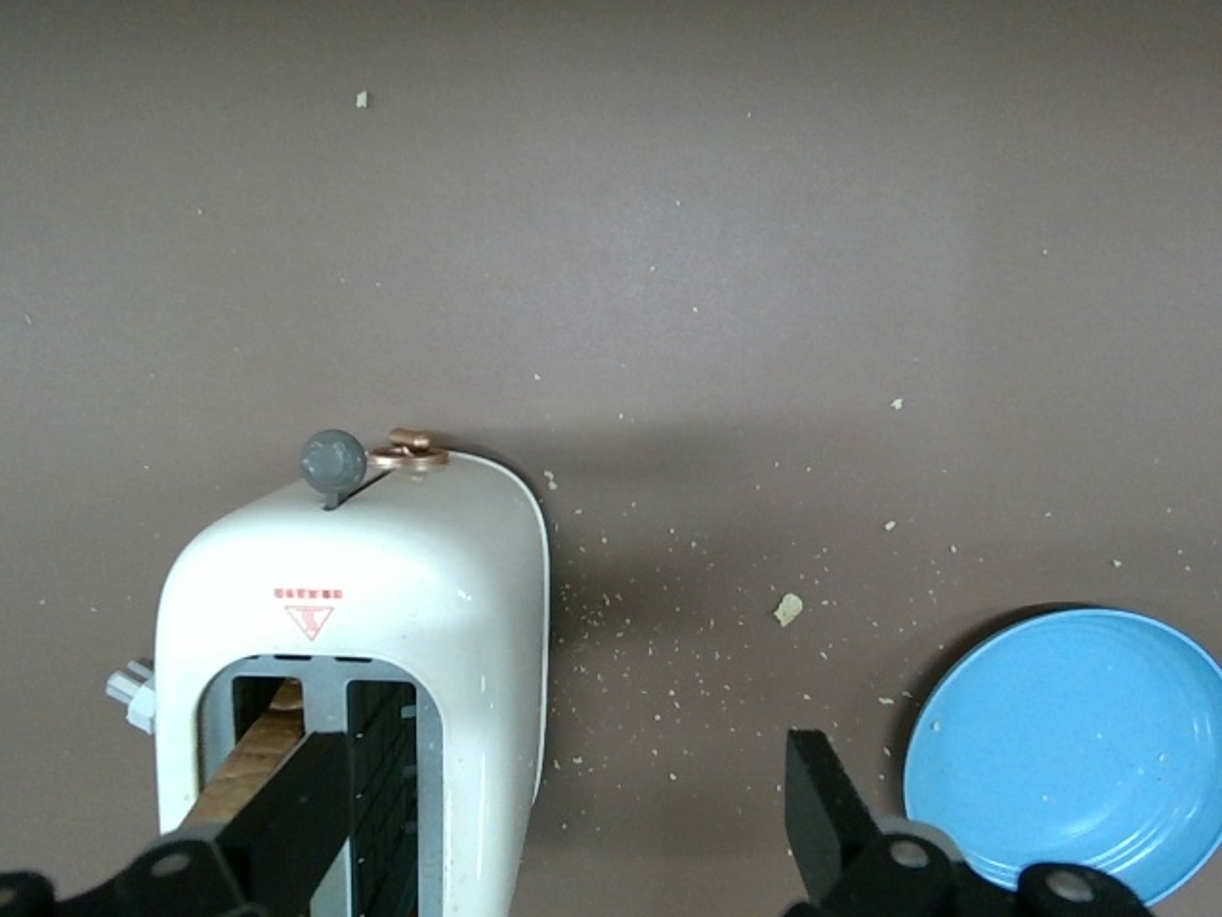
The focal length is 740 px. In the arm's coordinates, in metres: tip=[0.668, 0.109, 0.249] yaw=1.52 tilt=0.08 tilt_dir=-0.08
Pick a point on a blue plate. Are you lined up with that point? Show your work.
Blue plate: pixel (1062, 746)
Going straight down, the gripper lands at: (600, 498)
Offset right in the picture ≈ 0.275 m
Offset up in the picture ≈ -0.155 m
Picture right, in the arm's axes = (cos(yaw), sin(yaw)) = (cos(1.52), sin(1.52)) = (0.051, 0.999)
Picture up, in the arm's axes = (-sin(yaw), cos(yaw)) = (-0.999, 0.051)
Move = offset right · picture right + offset up · picture up = 0.275 · (0.051, 0.999) + (-0.155) · (-0.999, 0.051) = (0.169, 0.267) m
Goal = tip + move = (0.668, 0.109) + (0.169, 0.267) = (0.837, 0.376) m
Distance to move = √(0.169² + 0.267²) = 0.316 m
Lined up (within 0.02 m)? 0.316 ≥ 0.02, so no
